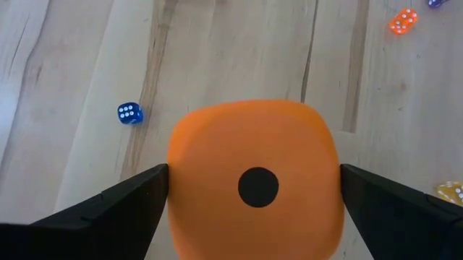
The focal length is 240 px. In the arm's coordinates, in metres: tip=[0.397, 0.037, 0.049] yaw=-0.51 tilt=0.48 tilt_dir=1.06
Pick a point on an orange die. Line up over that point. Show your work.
Orange die: pixel (177, 180)
Where the gripper would land: (255, 172)
Offset right in the picture ~ -0.035 m
Offset up in the picture ~ -0.003 m
Picture right, in the arm's axes = (cos(yaw), sin(yaw)) = (cos(-0.51), sin(-0.51)) = (0.873, -0.488)
Picture up, in the arm's axes = (-sin(yaw), cos(yaw)) = (0.488, 0.873)
Move = offset right * picture right + offset up * picture up = -0.035 * (0.873, -0.488) + (-0.003) * (0.488, 0.873) = (-0.032, 0.014) m
Goal = tip + move = (0.397, 0.037) + (-0.032, 0.014) = (0.365, 0.051) m
Distance to move = sqrt((-0.032)**2 + 0.014**2) = 0.035 m
Lined up before moving (within 0.02 m)? 0.035 >= 0.02, so no
